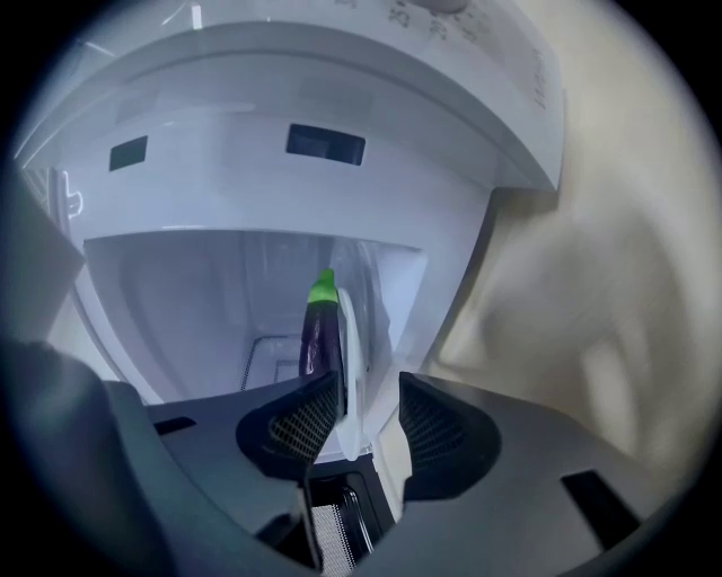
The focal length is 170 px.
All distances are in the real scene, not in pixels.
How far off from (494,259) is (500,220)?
0.079ft

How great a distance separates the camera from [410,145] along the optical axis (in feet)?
0.159

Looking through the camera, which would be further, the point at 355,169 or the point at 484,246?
the point at 484,246

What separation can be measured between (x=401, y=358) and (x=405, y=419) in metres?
0.040

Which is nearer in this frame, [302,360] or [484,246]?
[484,246]

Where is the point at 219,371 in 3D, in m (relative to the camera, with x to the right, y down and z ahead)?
(-0.230, 0.128, 0.207)

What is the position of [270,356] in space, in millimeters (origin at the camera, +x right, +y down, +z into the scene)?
(-205, 144, 330)

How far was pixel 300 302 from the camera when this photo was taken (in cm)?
35.8

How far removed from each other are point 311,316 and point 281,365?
0.909ft

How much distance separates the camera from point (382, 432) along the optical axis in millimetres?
205

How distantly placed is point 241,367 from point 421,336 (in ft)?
1.076

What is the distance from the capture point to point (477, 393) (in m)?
0.061

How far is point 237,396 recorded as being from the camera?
5.2cm

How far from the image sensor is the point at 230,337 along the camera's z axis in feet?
0.815

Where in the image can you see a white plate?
(348,338)

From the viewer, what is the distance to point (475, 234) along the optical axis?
7.6 cm

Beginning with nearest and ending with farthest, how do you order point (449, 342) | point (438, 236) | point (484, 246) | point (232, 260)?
point (438, 236) → point (484, 246) → point (449, 342) → point (232, 260)

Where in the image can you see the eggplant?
(318, 334)

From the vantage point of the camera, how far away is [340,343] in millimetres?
129
